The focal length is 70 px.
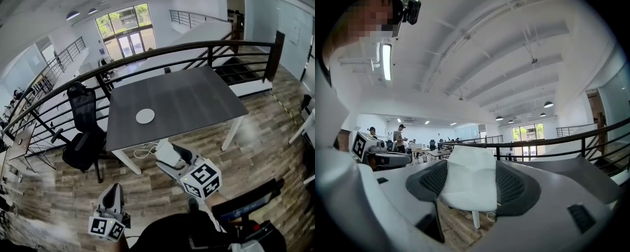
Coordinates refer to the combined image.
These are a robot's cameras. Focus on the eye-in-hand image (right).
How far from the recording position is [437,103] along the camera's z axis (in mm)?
3709

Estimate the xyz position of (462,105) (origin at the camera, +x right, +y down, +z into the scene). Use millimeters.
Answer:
(-656, -1313, 4826)

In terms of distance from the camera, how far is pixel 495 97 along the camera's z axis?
5.12 m

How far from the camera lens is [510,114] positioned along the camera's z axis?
7067mm

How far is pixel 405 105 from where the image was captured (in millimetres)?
2623

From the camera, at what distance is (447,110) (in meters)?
4.07

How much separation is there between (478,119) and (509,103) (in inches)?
116.21

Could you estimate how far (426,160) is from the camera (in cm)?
346.8

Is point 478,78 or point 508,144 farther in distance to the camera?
point 478,78

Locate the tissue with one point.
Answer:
(468, 179)

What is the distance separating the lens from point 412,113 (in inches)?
109.72

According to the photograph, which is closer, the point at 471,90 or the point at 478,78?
the point at 478,78

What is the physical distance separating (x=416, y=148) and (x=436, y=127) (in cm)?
418.5

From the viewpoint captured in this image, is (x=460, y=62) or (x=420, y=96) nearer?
(x=460, y=62)

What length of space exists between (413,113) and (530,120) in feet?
28.13

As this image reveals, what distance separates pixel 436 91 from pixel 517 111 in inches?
280.19

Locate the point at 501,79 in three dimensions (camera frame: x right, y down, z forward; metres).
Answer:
(1.510, -2.347, 3.309)

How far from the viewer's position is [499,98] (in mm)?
4953
